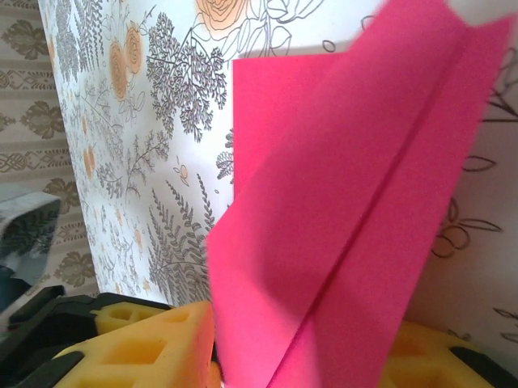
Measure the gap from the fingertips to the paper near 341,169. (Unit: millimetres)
49 mm away.
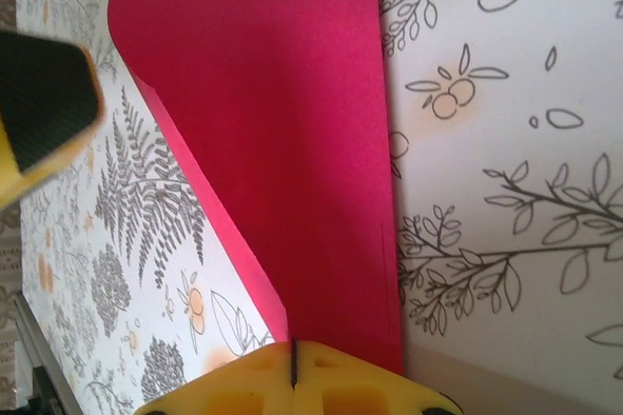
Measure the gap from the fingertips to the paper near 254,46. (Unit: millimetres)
79 mm away.
